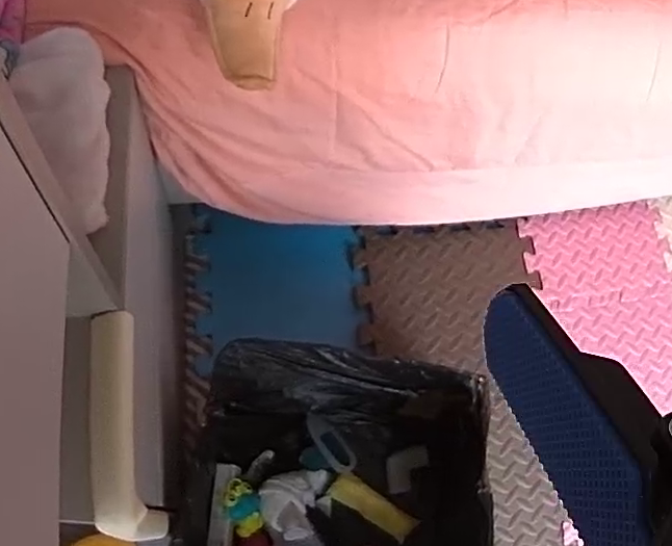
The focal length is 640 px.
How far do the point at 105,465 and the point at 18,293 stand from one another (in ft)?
0.793

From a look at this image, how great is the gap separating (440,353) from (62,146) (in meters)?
0.649

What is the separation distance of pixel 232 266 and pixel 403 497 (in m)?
0.447

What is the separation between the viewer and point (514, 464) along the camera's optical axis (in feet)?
3.057

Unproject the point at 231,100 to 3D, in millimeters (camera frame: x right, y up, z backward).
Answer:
(-116, 193, -694)

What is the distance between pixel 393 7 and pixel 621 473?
2.201ft

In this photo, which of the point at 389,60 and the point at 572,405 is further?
the point at 389,60

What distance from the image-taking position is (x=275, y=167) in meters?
0.819

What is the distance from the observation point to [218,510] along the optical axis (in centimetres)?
80.5

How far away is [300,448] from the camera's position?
874 millimetres

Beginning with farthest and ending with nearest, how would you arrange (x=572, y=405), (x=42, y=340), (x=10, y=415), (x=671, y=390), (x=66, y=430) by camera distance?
(x=671, y=390) > (x=66, y=430) > (x=42, y=340) > (x=10, y=415) > (x=572, y=405)

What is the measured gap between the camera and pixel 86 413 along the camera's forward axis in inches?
19.56

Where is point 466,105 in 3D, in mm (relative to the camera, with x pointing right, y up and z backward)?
(165, 200, -768)

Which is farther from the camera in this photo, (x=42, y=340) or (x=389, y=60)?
(x=389, y=60)

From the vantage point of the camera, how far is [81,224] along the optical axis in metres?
0.538

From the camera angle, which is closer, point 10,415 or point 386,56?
point 10,415

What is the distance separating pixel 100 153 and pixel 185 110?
161 mm

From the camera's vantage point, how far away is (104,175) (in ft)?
1.844

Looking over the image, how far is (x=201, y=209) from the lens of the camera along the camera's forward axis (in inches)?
41.40

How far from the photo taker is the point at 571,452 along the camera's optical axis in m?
0.088

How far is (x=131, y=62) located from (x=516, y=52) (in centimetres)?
44.8

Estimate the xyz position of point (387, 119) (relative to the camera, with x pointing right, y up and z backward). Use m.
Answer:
(0.065, 0.185, -0.766)

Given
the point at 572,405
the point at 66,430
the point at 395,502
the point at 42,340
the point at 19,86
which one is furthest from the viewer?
the point at 395,502
